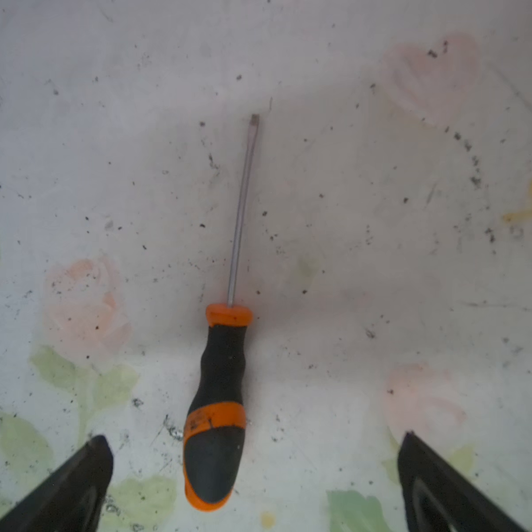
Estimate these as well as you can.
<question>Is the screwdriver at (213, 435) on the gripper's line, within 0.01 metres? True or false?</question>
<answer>False.</answer>
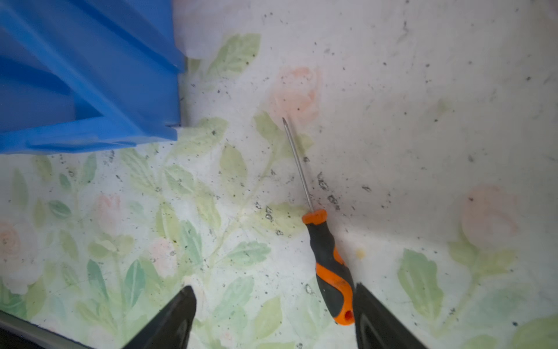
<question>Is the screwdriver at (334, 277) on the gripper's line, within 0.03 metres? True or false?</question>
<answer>False.</answer>
